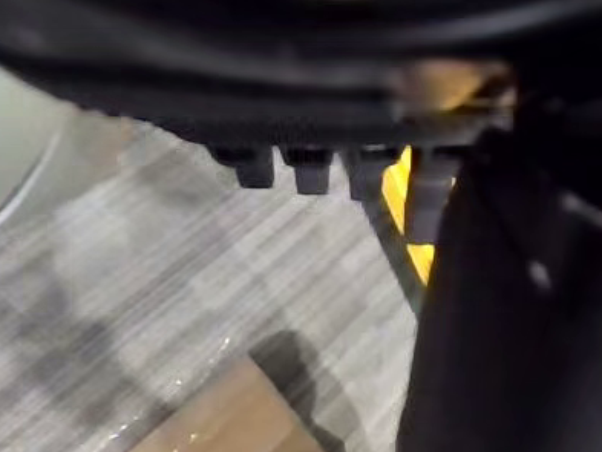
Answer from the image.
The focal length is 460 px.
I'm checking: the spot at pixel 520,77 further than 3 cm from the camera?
yep
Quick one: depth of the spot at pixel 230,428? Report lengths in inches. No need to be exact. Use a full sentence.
The estimated depth of the spot at pixel 230,428 from the camera is 26 in.
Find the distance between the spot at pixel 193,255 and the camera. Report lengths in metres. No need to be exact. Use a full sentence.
In camera coordinates, the spot at pixel 193,255 has a depth of 0.76 m.
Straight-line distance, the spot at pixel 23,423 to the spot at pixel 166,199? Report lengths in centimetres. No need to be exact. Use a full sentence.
The vector from the spot at pixel 23,423 to the spot at pixel 166,199 has a length of 40 cm.
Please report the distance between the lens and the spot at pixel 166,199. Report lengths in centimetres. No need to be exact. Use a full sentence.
The range from the camera to the spot at pixel 166,199 is 72 cm.
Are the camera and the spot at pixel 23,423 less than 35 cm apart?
nope
